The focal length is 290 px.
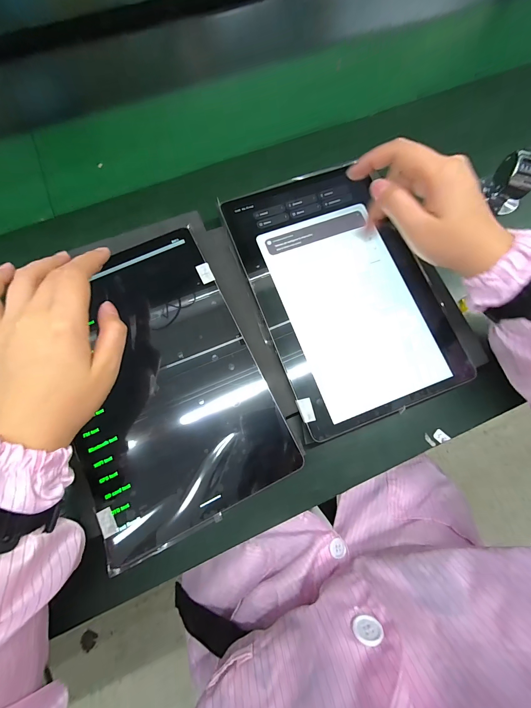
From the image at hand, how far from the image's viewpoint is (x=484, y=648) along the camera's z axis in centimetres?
18.0

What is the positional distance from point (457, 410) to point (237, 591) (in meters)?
0.321

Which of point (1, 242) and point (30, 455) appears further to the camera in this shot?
point (1, 242)

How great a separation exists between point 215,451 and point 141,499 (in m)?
0.068

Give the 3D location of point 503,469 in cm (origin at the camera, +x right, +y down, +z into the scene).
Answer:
(77.2, 37.6, 95.5)

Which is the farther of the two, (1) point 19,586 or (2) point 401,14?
(2) point 401,14

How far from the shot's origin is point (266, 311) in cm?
27.9

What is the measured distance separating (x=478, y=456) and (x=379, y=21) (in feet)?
5.615

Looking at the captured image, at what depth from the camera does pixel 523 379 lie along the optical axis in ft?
0.859

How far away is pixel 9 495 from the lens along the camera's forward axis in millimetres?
167

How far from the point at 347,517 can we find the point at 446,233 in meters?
0.315

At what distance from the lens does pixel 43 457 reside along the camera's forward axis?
0.598ft

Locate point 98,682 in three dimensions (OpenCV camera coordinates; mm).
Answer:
(-450, 883, 790)

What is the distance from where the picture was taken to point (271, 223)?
0.989 feet

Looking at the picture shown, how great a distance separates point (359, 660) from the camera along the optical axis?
18.2 cm

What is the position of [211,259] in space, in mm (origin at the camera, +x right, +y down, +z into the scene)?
(-54, -93, 291)

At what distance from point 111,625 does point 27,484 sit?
102.1 cm

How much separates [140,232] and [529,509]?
4.097 ft

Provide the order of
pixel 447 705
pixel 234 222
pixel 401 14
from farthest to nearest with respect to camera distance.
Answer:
1. pixel 401 14
2. pixel 234 222
3. pixel 447 705

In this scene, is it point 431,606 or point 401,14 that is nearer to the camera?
point 431,606

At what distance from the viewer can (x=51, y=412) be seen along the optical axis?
7.31 inches

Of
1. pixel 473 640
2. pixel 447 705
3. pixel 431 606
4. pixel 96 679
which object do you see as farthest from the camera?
pixel 96 679

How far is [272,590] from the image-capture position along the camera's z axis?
0.299 m
